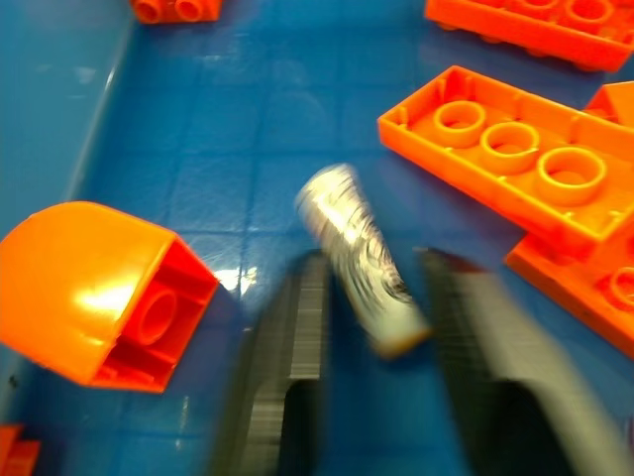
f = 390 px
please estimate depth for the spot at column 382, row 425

0.088 m.

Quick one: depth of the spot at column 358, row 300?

0.091 m.

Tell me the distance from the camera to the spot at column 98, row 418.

0.095 m.

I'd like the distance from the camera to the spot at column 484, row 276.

0.077 m.

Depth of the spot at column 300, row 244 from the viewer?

0.114 m.

